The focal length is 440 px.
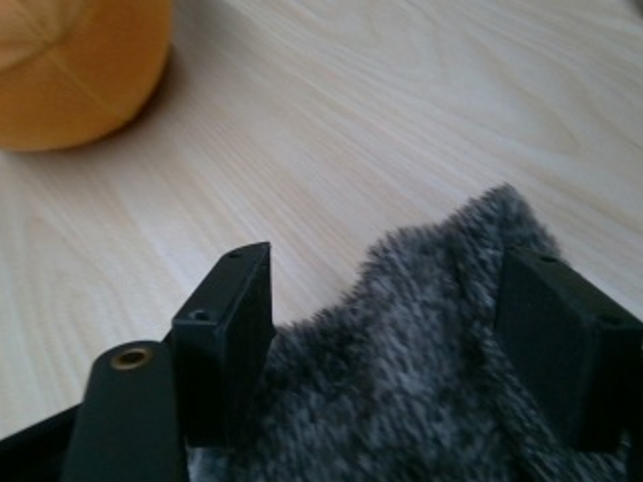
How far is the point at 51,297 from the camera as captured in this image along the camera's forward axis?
17.4 centimetres

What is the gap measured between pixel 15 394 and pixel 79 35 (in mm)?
128

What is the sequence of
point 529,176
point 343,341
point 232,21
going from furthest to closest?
point 232,21
point 529,176
point 343,341

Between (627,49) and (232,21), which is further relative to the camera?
(232,21)

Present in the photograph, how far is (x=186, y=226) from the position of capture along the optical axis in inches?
6.75

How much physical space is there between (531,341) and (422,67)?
13.3 centimetres

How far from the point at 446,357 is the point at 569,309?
26mm

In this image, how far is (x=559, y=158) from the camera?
14.2 cm

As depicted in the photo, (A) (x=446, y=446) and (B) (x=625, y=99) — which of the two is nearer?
(A) (x=446, y=446)

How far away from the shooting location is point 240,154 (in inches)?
7.11

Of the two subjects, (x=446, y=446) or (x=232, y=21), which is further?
(x=232, y=21)

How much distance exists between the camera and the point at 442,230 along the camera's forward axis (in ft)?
0.430

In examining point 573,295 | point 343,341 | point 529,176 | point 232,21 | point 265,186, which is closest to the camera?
point 573,295

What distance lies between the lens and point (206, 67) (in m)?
0.210

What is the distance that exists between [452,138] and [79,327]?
0.502ft

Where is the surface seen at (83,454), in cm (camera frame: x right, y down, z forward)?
(-2.5, 2.3, 4.7)

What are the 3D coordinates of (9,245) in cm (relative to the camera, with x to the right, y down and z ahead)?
(-13.3, 0.2, 19.3)

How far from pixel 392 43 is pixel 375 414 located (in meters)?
0.152

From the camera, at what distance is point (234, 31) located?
0.216 m

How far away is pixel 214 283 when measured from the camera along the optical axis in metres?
0.080

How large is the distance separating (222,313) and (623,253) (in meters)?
0.118

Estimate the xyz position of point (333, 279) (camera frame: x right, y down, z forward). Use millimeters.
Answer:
(4, 13, 146)

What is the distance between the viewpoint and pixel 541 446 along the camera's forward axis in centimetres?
7.6
